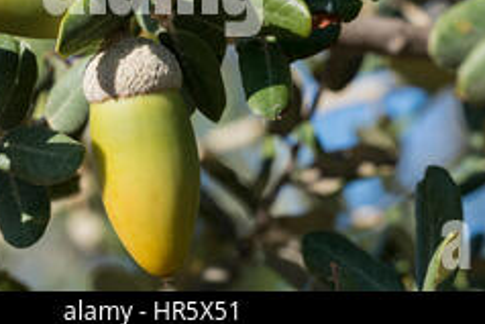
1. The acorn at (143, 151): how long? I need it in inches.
My estimate is 1.5 inches.
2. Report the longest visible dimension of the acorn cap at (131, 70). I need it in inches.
Probably 0.6 inches.
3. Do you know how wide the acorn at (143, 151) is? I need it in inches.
0.6 inches, roughly.
